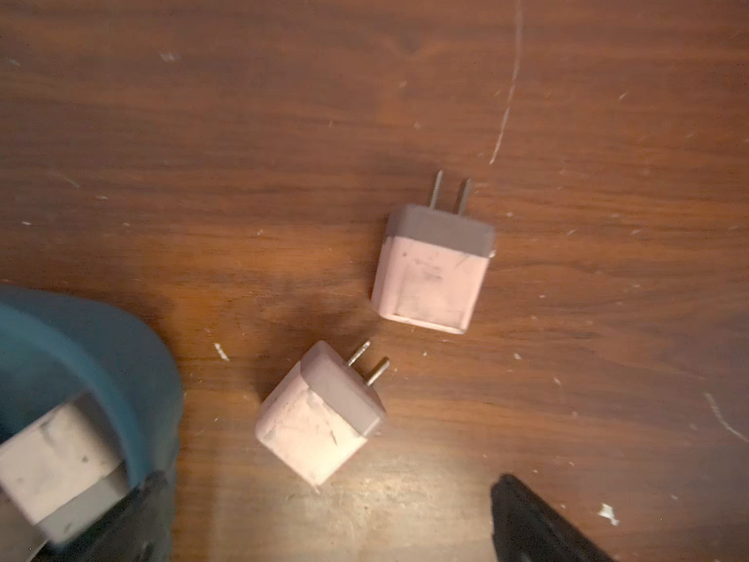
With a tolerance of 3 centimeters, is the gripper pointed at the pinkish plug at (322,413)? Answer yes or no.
yes

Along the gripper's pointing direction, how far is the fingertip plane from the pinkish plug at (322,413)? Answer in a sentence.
The gripper's remaining advance to be level with the pinkish plug at (322,413) is 3.4 centimeters.

